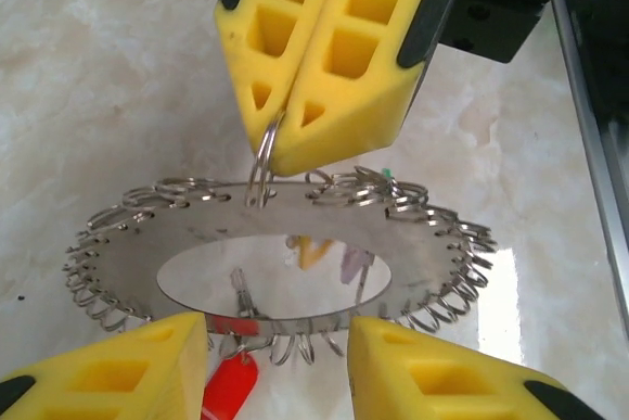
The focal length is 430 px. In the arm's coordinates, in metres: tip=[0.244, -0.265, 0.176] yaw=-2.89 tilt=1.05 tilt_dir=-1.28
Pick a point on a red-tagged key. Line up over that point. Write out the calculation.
Red-tagged key: at (232, 382)
Going straight down, the gripper lands at: (296, 412)
Gap right in the picture ~ -0.033 m
Gap up in the picture ~ 0.013 m
Picture right, in the arm's axes = (cos(yaw), sin(yaw)) = (cos(-2.89), sin(-2.89)) = (-0.969, -0.249)
Picture up, in the arm's axes = (-sin(yaw), cos(yaw)) = (0.249, -0.969)
Move = gap right * picture right + gap up * picture up = -0.033 * (-0.969, -0.249) + 0.013 * (0.249, -0.969) = (0.035, -0.004) m
Target = tip + move = (0.244, -0.265) + (0.035, -0.004) = (0.279, -0.269) m
Distance to move = sqrt(0.035**2 + (-0.004)**2) = 0.035 m
Lined up to begin with (within 0.02 m)? 0.035 >= 0.02, so no
